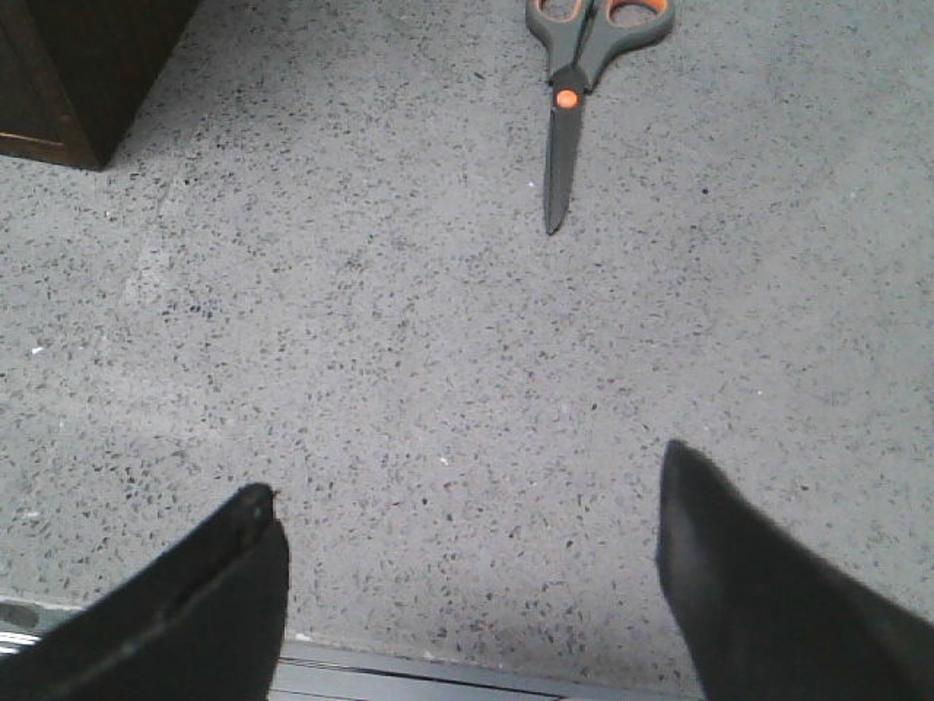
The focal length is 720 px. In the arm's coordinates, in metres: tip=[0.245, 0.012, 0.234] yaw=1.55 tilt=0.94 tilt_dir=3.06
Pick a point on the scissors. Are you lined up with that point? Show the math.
Scissors: at (581, 43)
Going straight down, the gripper lands at: (448, 665)
Error right in the picture ~ 0.070 m
Error up in the picture ~ 0.298 m
Picture right, in the arm's axes = (cos(yaw), sin(yaw)) = (cos(1.55), sin(1.55)) = (0.021, 1.000)
Picture up, in the arm's axes = (-sin(yaw), cos(yaw)) = (-1.000, 0.021)
Move = error right * picture right + error up * picture up = 0.070 * (0.021, 1.000) + 0.298 * (-1.000, 0.021) = (-0.297, 0.076) m
Target = tip + move = (0.245, 0.012) + (-0.297, 0.076) = (-0.052, 0.088) m
Length of the move = sqrt((-0.297)**2 + 0.076**2) = 0.307 m
Lined up (within 0.02 m)? 0.307 >= 0.02, so no
